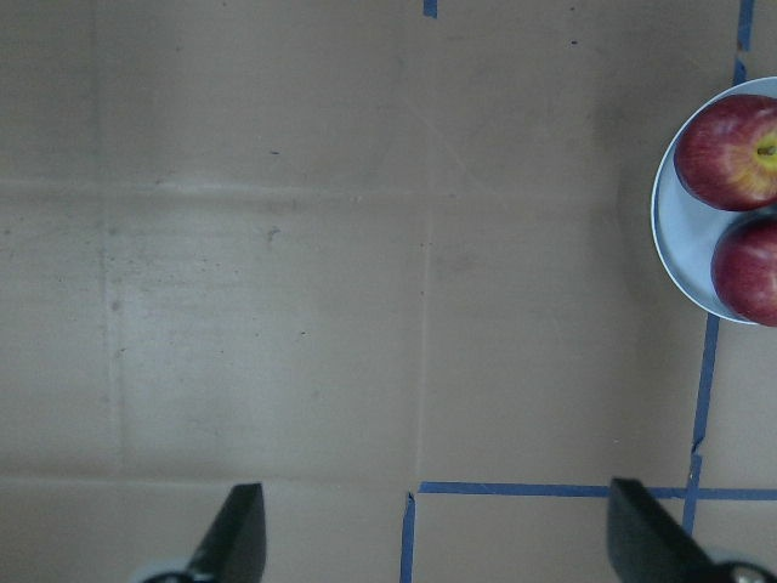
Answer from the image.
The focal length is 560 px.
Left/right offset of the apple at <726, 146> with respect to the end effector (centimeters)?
20.0 cm right
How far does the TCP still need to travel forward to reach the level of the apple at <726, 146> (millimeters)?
214 mm
